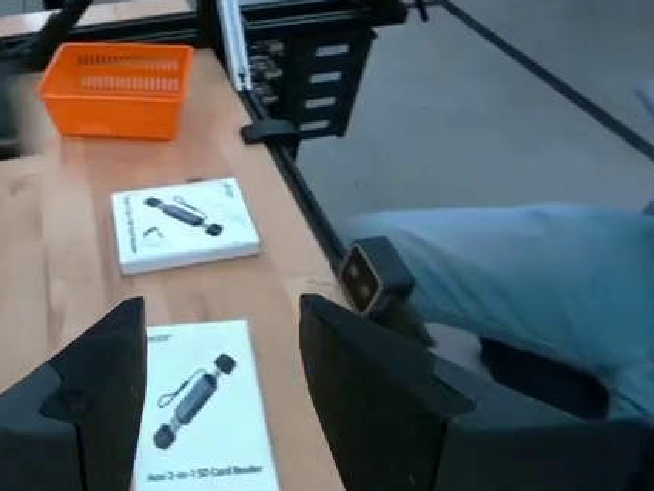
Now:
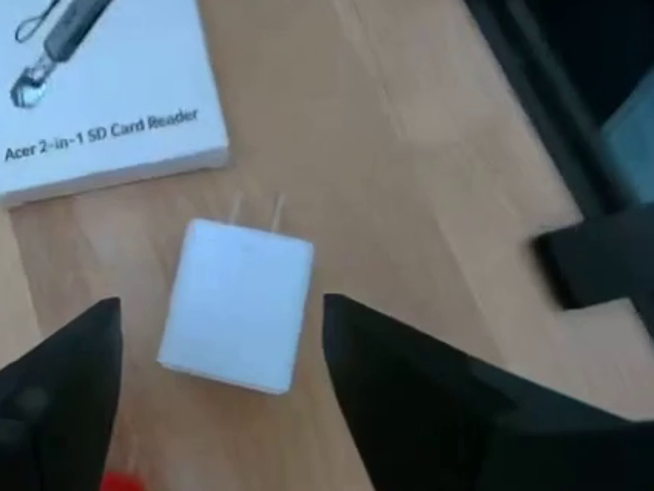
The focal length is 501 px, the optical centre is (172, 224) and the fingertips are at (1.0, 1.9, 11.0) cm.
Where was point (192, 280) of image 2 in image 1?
out of view
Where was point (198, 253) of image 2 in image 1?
out of view
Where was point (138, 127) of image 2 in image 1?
[227, 472]
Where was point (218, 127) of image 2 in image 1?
[273, 478]
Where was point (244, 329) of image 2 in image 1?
out of view
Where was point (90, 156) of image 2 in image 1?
[198, 486]
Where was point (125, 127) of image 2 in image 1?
[220, 471]
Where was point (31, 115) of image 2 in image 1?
[164, 454]
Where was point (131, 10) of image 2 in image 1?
[226, 399]
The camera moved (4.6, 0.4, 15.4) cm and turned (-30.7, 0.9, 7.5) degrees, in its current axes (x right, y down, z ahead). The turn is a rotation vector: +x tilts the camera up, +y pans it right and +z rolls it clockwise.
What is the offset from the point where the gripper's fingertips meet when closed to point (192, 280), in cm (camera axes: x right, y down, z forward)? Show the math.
Same point in image 1: out of view, so can't triangulate
Depth by eye ≈ 14.2 cm
Right of the camera = (x − centre x) × depth ÷ focal length = (192 − 172) × 14.2 ÷ 501 = 0.6 cm
Down from the camera = (y − centre y) × depth ÷ focal length = (280 − 224) × 14.2 ÷ 501 = 1.6 cm
From the fingertips = (right, down, depth) − fingertips = (0.6, 1.6, 14.2) − (1.0, 1.9, 11.0) = (-0.4, -0.3, 3.2) cm
Is that point where the fingertips would close? no
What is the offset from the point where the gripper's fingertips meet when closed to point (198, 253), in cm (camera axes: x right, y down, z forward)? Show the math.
Same point in image 1: out of view, so can't triangulate
Depth by eye ≈ 14.3 cm
Right of the camera = (x − centre x) × depth ÷ focal length = (198 − 172) × 14.3 ÷ 501 = 0.7 cm
Down from the camera = (y − centre y) × depth ÷ focal length = (253 − 224) × 14.3 ÷ 501 = 0.8 cm
From the fingertips = (right, down, depth) − fingertips = (0.7, 0.8, 14.3) − (1.0, 1.9, 11.0) = (-0.3, -1.1, 3.3) cm
Is that point where the fingertips would close? no
